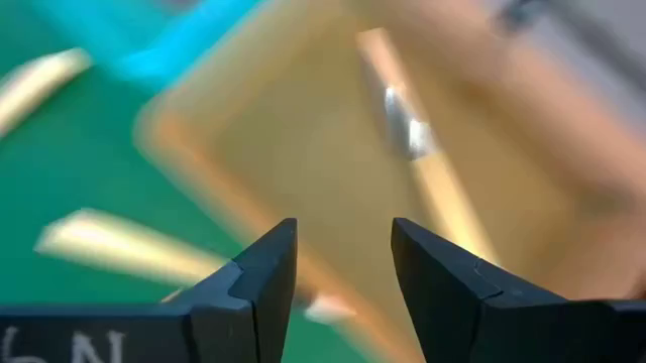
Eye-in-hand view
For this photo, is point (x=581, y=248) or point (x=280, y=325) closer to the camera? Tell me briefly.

point (x=280, y=325)

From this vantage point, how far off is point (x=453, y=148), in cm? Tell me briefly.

That's 24.3 centimeters.

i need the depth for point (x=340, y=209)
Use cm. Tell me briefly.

Maybe 23.3 centimeters.

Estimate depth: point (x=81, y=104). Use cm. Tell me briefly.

Point (x=81, y=104) sits about 24.1 centimeters away.

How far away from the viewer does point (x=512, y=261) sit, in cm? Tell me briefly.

23.0 centimeters.

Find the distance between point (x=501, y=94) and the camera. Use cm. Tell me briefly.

The camera is 22.4 centimeters from point (x=501, y=94).

